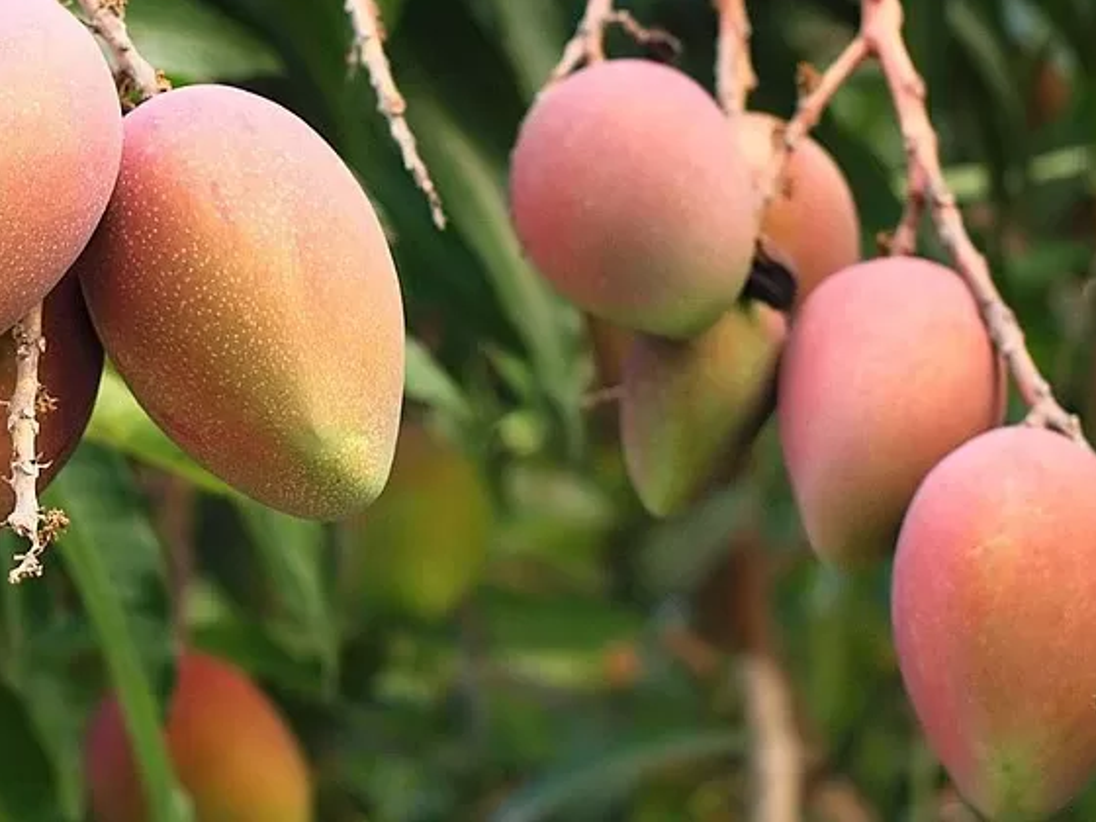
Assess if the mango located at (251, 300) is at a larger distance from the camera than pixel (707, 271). no
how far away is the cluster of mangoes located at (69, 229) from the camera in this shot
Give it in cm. 63.5
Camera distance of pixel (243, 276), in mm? 652
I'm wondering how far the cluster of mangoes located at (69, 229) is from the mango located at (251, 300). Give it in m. 0.047
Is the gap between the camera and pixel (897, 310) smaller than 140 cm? yes
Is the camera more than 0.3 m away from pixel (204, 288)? yes
